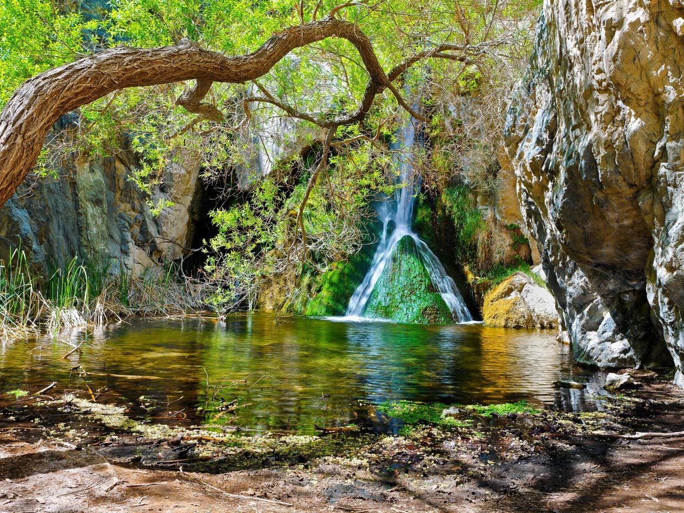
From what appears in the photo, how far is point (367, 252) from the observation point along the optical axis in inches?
554

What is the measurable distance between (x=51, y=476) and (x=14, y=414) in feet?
5.47

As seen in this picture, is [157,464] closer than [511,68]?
Yes

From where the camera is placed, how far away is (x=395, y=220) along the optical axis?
46.8 feet

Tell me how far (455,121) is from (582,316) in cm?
652

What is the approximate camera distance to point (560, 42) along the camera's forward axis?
16.3 feet

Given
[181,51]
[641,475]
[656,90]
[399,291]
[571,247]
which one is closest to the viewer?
[641,475]

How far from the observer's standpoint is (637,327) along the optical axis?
5.64m

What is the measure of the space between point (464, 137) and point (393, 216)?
378 centimetres

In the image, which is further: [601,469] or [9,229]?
[9,229]

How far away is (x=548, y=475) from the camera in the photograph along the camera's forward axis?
2747 mm

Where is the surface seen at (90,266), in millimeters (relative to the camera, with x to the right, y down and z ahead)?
(-5195, 198, 11197)

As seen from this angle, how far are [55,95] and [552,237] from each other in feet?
16.8

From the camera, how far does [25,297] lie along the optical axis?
9025 millimetres

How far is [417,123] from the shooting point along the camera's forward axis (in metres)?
13.0

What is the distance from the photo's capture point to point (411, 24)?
757 cm

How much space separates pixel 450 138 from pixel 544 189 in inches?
237

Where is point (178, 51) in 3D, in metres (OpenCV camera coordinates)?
(-1.38, -1.73, 4.58)

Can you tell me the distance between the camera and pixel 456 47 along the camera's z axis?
7.35m

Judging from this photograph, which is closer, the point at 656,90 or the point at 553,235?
the point at 656,90

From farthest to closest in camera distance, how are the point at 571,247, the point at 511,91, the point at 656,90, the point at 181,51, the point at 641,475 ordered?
1. the point at 511,91
2. the point at 571,247
3. the point at 181,51
4. the point at 656,90
5. the point at 641,475

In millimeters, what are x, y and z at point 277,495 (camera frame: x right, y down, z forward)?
(-286, 1059, 2404)

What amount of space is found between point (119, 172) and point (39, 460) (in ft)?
42.6
